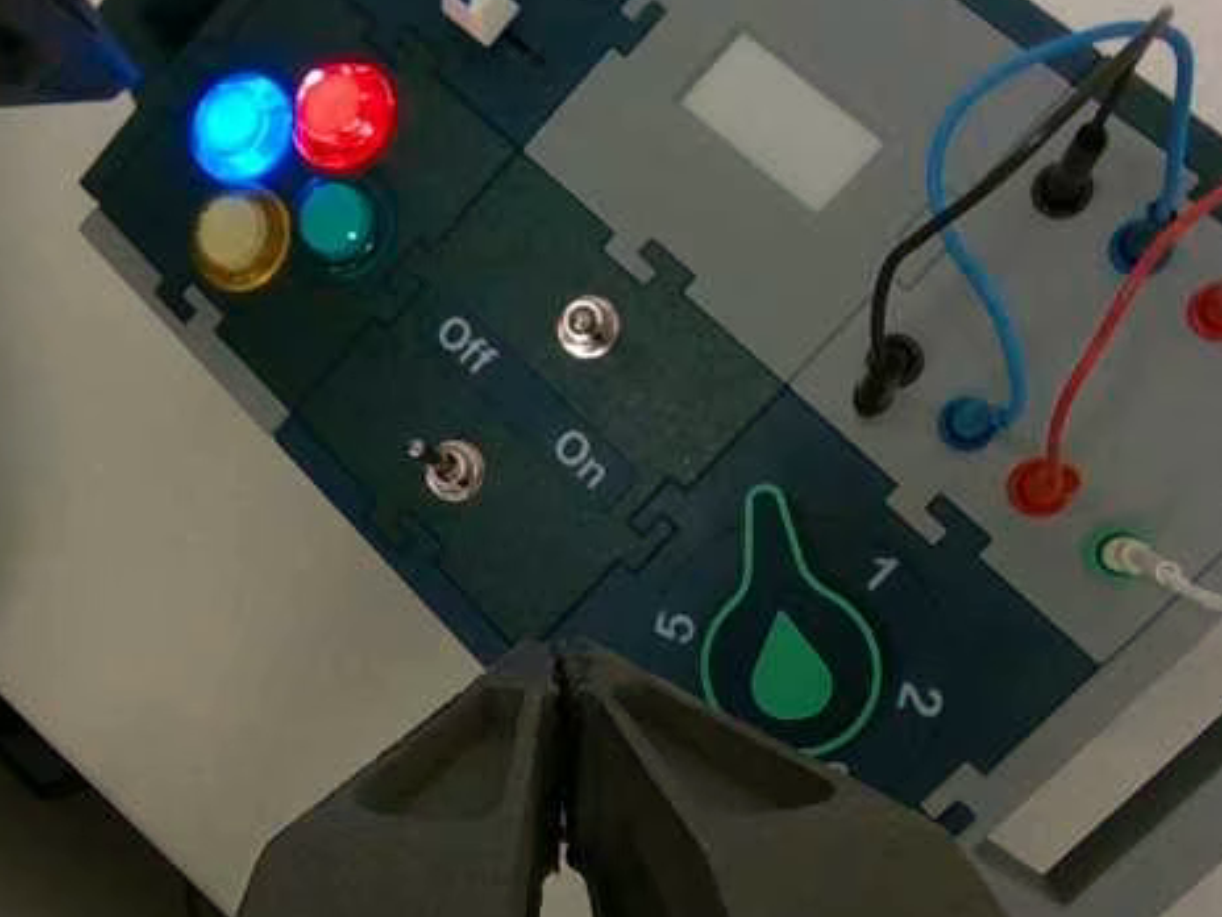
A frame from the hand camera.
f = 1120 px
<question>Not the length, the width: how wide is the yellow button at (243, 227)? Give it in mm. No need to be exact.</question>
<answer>About 28 mm.</answer>
